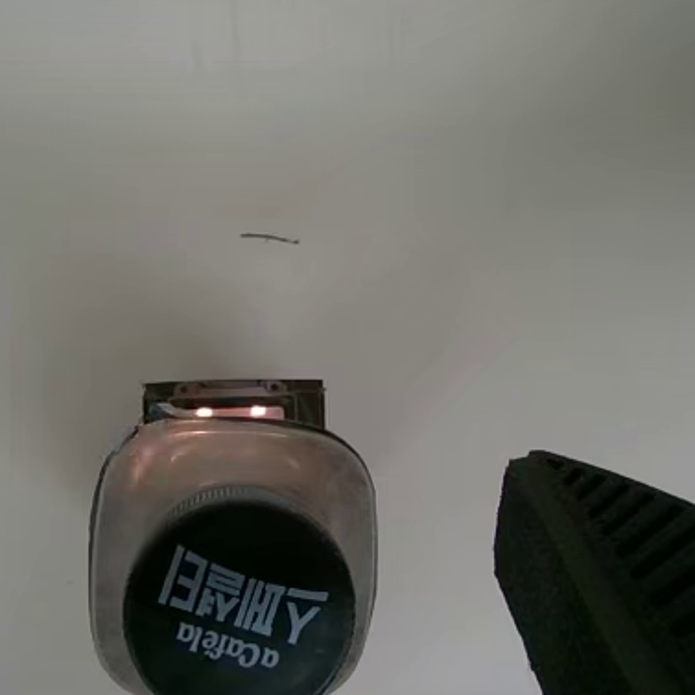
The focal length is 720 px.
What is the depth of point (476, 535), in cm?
28.9
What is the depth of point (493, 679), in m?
0.290
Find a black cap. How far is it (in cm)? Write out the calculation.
Location: (238, 592)
Endpoints: (127, 589), (350, 637)
Apparent span = sqrt((350 - 127)^2 + (637 - 589)^2) = 228 px
Physical span ≈ 3.6 cm
Depth = focal length * physical span / apparent span = 720 * 3.6 / 228 = 11.4 cm
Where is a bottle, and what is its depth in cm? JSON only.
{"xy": [235, 509], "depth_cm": 11.1}
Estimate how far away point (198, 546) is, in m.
0.111
